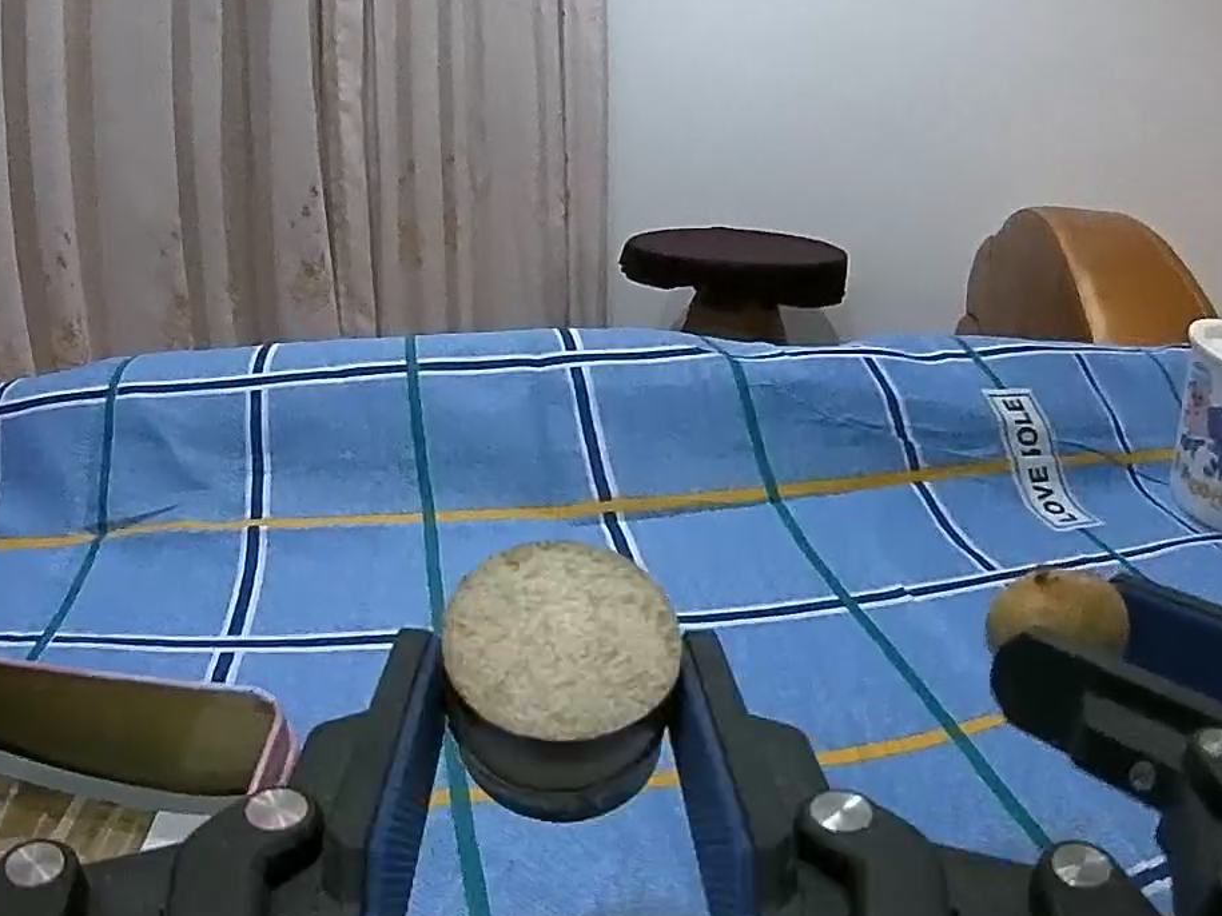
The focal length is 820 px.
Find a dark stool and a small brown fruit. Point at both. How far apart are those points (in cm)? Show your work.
Dark stool: at (744, 273), depth: about 198.9 cm
Small brown fruit: at (1078, 605), depth: about 12.7 cm
Difference across the image: about 60.2 cm
Depth difference = 198.9 - 12.7 = 186.2 cm
Distance = sqrt(difference across the image^2 + depth difference^2) = sqrt(60.2^2 + 186.2^2) = 195.7 cm
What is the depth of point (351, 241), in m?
1.51
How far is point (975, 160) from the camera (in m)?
2.16
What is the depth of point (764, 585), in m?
0.31
